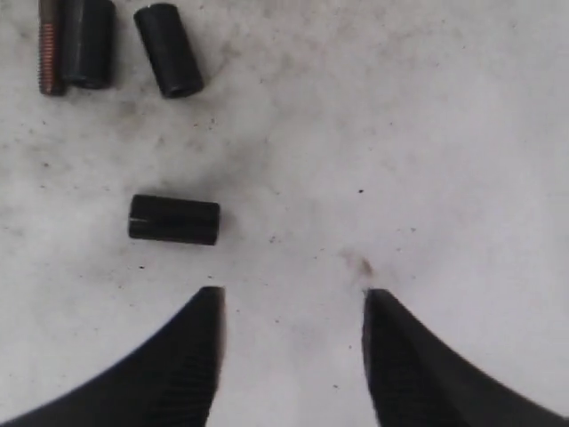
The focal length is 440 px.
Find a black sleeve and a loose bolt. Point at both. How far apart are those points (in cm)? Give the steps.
Black sleeve: at (173, 220), depth ≈ 17.2 cm
Loose bolt: at (49, 53), depth ≈ 16.4 cm
Gap in the image plane ≈ 7.6 cm
Depth gap = 17.2 - 16.4 = 0.8 cm
Total distance = sqrt(gap in the image plane^2 + depth gap^2) = sqrt(7.6^2 + 0.8^2) = 7.6 cm
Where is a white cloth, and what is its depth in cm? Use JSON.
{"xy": [427, 133], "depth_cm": 22.4}
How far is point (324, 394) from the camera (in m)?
0.204
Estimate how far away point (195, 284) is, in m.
0.188
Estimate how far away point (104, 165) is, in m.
0.177
